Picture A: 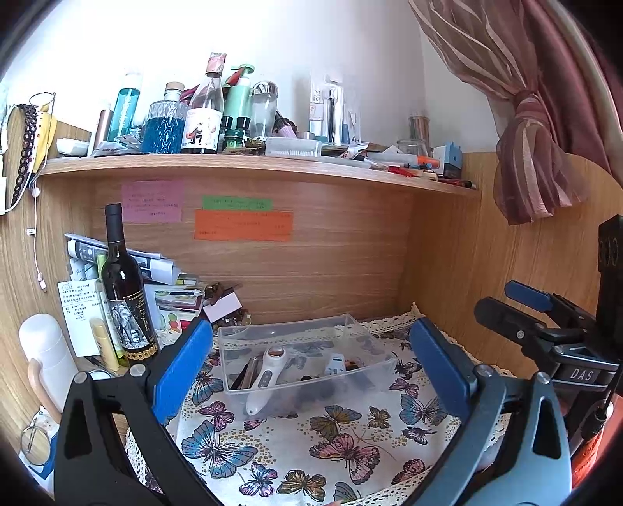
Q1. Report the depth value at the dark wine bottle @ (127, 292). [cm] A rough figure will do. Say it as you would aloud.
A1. twenty-six centimetres

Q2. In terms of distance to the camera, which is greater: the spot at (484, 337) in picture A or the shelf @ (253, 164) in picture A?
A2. the spot at (484, 337) in picture A

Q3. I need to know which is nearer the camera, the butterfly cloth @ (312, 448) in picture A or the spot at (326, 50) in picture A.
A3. the butterfly cloth @ (312, 448) in picture A

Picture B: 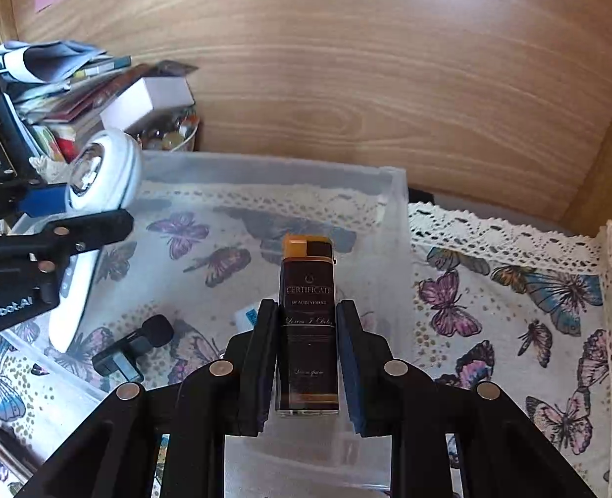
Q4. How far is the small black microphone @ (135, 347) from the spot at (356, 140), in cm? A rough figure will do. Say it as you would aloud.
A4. twenty-six centimetres

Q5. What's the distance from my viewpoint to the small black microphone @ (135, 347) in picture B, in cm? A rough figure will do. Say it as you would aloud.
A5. sixteen centimetres

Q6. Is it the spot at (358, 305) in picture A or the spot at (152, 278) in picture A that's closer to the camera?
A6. the spot at (152, 278) in picture A

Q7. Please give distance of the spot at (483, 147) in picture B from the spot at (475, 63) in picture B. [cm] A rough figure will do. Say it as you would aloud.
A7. eight centimetres

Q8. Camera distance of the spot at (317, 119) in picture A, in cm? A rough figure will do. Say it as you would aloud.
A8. forty-three centimetres

